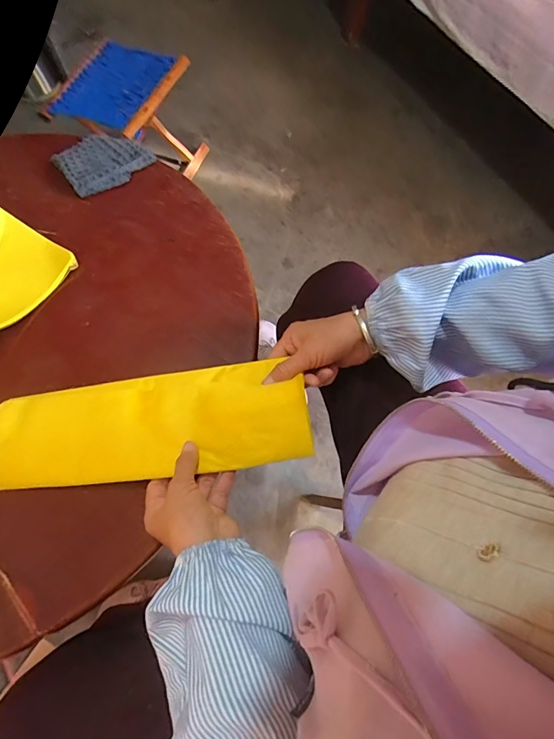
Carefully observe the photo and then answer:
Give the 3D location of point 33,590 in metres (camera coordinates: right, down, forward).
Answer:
(-0.251, 0.228, 0.406)

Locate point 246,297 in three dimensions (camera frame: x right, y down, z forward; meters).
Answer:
(-0.041, -0.096, 0.525)

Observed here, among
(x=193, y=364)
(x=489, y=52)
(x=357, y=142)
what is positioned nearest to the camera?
(x=193, y=364)

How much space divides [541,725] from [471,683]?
0.082 feet

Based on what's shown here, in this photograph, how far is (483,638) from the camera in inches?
6.32

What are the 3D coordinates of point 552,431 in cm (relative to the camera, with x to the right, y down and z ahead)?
(14.6, 3.3, 20.9)

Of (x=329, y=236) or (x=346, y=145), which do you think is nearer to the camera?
(x=329, y=236)

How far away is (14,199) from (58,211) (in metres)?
0.084

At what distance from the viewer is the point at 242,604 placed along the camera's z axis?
0.298 m

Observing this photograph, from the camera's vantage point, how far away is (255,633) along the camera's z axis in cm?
28.6

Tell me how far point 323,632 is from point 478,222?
1425 millimetres

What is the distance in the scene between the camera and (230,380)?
441mm

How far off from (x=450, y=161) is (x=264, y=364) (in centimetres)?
124.5

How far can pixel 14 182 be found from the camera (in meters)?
0.624

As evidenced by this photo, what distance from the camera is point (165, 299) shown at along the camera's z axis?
1.744 ft

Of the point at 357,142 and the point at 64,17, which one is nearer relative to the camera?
the point at 357,142

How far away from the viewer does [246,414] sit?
41.3 cm

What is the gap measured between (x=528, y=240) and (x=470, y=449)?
1413mm

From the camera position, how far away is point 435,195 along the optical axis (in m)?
1.261

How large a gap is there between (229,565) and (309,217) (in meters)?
1.115

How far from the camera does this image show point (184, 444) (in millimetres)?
418

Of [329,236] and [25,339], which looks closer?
[25,339]

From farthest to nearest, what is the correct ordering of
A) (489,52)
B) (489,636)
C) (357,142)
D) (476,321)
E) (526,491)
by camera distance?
(357,142) → (489,52) → (476,321) → (526,491) → (489,636)
